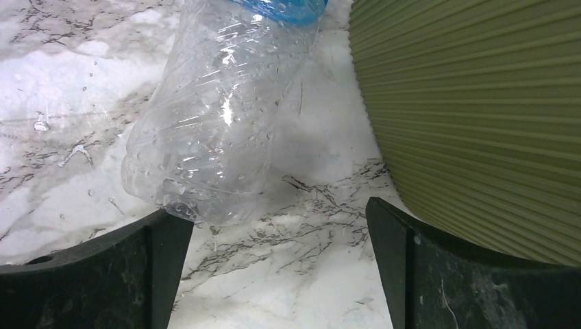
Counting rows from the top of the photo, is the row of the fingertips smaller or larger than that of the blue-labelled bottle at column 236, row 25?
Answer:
larger
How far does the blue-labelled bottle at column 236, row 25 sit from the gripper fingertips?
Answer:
4 inches
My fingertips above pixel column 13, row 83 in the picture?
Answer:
no
